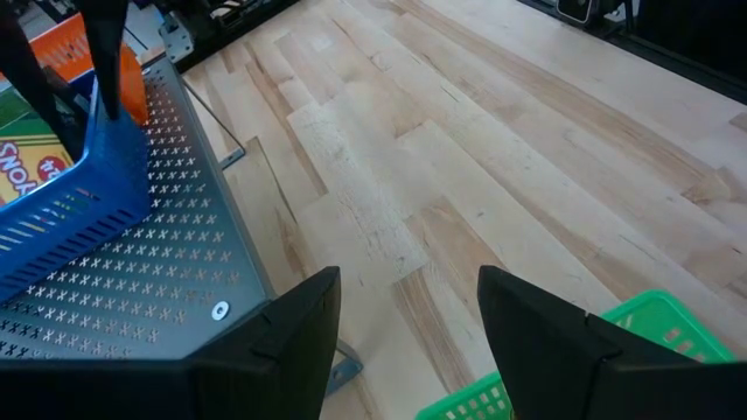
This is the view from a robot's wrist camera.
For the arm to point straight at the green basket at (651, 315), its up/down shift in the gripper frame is 6.5 centimeters down.
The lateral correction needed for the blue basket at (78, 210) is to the left.
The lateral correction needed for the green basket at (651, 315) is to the right.
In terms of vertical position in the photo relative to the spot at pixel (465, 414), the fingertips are further up.
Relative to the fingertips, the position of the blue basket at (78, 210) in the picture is higher.
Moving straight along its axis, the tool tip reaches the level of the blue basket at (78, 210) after 9.7 centimeters.
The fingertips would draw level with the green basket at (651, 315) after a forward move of 7.5 centimeters.
